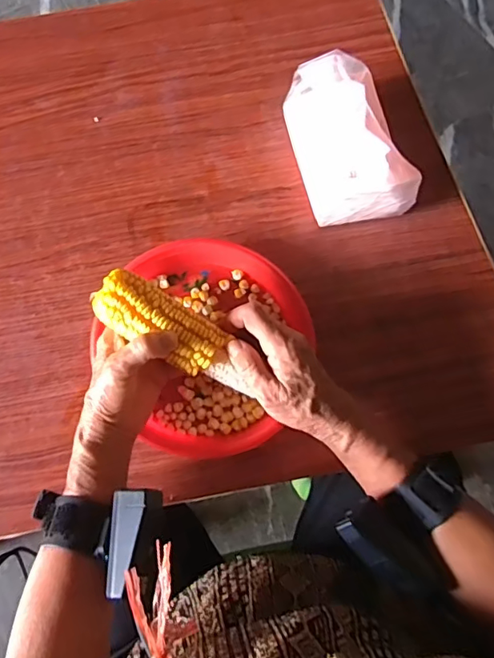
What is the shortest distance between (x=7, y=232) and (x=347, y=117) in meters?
0.369

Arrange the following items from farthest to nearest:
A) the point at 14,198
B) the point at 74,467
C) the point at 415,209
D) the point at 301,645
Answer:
the point at 415,209 → the point at 14,198 → the point at 74,467 → the point at 301,645

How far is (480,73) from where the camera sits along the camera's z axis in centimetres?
131.1

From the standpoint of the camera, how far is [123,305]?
15.63 inches

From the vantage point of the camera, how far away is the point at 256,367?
41.6 cm

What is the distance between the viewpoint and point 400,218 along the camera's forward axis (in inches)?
22.23

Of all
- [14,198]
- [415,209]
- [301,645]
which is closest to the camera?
[301,645]

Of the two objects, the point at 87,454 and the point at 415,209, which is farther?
the point at 415,209

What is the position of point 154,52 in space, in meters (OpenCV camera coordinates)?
(-0.116, -0.342, 0.578)

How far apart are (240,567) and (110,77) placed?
21.32 inches

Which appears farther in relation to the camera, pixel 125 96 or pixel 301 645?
pixel 125 96

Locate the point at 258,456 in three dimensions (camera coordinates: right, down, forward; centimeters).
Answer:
(0.4, 11.3, 48.1)

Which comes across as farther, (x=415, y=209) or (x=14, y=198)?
(x=415, y=209)

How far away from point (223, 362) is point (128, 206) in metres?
0.217

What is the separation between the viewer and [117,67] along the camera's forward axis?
1.853ft

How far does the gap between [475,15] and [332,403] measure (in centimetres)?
139.0

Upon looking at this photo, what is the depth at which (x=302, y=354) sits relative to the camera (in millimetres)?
422

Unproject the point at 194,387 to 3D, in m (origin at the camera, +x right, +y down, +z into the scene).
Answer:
(-0.054, 0.052, 0.479)

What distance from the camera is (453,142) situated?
123.2 centimetres

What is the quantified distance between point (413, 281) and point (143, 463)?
32.5cm

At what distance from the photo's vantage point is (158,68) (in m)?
0.574

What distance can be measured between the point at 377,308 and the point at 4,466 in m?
0.387

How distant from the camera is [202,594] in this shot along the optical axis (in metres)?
0.452
